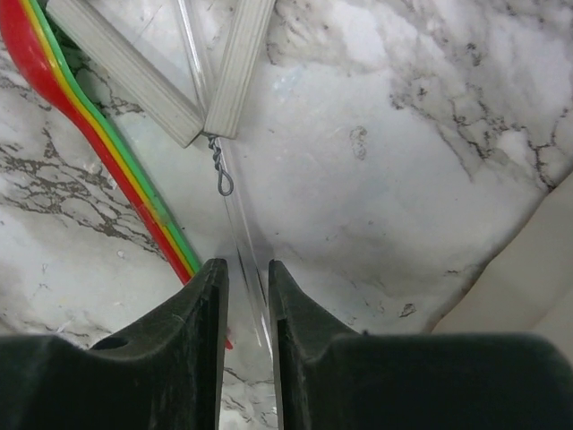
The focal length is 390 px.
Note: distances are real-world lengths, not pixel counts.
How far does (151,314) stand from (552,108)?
15.6 cm

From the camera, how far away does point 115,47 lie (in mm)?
110

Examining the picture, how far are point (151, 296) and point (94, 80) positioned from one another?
83 mm

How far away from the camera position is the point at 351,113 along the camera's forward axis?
0.138 meters

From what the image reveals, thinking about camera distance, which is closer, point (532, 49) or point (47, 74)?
point (47, 74)

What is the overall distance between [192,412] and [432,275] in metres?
0.124

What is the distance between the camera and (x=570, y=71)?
0.145 metres

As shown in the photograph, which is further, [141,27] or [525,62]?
[525,62]

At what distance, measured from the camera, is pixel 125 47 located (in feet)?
0.368

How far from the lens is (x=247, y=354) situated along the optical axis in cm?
16.9

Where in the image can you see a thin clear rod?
(233,215)

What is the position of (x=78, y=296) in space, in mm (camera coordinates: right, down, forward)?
(-82, 32, 147)

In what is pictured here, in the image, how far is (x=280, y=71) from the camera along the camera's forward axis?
5.06 inches

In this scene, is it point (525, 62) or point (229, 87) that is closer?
point (229, 87)

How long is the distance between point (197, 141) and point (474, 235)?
0.383 feet

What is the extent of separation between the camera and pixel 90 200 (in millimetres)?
134

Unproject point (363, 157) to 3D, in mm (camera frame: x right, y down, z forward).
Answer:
(28, -21, 144)

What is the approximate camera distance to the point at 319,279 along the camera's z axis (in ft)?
0.527
